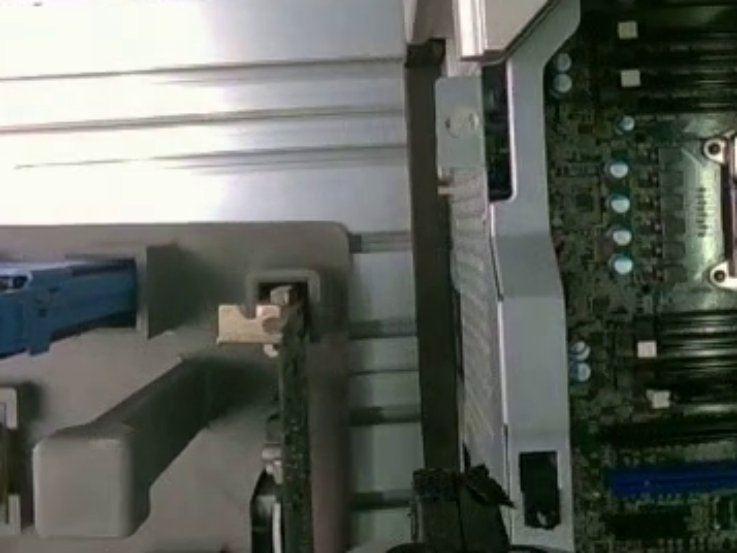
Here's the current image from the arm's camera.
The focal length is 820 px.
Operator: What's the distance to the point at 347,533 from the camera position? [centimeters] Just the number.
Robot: 37.8
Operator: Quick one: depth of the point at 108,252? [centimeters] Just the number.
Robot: 36.7
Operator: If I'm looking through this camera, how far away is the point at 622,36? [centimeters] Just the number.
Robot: 33.0
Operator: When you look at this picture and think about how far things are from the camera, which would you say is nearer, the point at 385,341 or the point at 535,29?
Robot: point at 535,29
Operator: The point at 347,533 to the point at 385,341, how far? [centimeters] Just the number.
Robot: 9.0
